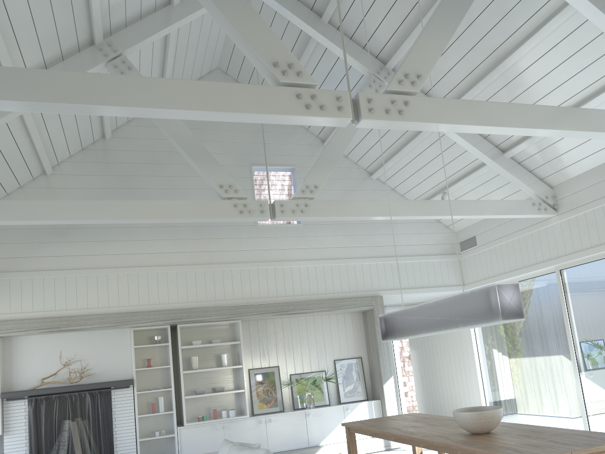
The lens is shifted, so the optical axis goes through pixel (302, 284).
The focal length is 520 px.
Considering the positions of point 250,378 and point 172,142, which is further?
point 250,378

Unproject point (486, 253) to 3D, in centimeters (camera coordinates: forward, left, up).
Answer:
(852, -301, 50)

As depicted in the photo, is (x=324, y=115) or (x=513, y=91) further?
(x=513, y=91)

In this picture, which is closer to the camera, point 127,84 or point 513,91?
point 127,84

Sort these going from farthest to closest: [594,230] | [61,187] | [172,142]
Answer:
[61,187] → [594,230] → [172,142]

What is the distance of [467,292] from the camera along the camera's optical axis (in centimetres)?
405

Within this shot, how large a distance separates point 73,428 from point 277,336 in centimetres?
321

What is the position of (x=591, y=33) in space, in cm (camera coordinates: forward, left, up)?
(507, -282, 244)

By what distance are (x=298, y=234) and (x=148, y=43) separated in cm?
356

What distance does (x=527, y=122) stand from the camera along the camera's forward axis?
13.5ft

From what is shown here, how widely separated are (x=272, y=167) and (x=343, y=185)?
49.1 inches

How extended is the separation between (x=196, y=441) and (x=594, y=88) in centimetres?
657

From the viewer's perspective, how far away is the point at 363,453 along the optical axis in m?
7.95

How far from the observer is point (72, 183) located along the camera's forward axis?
292 inches

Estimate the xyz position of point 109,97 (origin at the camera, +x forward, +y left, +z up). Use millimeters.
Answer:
(3123, 1160, 1117)

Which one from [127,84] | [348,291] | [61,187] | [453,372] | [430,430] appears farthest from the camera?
[453,372]

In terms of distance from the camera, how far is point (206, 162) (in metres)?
5.67

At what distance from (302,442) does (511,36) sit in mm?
5936

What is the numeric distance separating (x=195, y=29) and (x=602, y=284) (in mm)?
6175

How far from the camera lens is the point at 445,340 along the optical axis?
9755mm

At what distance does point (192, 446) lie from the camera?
24.1 ft

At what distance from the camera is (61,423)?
7402mm

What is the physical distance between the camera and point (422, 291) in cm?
884
